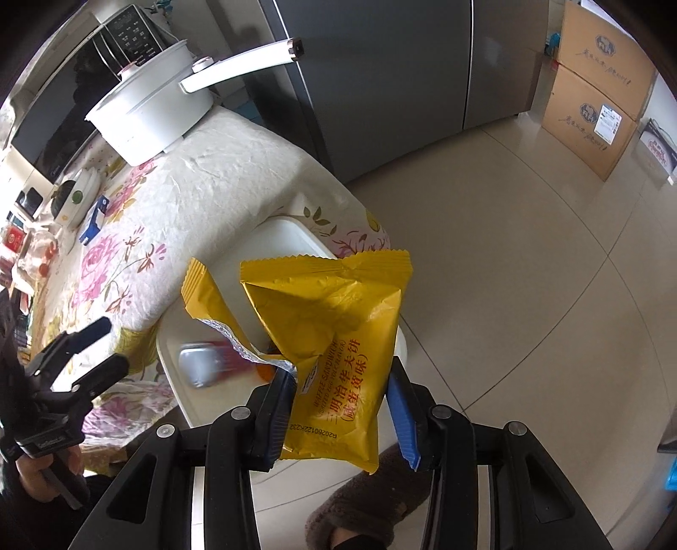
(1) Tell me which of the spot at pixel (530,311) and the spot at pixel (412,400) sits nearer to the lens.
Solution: The spot at pixel (412,400).
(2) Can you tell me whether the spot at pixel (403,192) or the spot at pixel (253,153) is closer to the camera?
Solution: The spot at pixel (253,153).
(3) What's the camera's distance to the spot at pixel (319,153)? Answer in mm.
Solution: 482 millimeters.
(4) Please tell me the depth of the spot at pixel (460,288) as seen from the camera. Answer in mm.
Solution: 468 millimeters.
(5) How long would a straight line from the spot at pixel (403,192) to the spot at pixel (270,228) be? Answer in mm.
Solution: 409 millimeters.
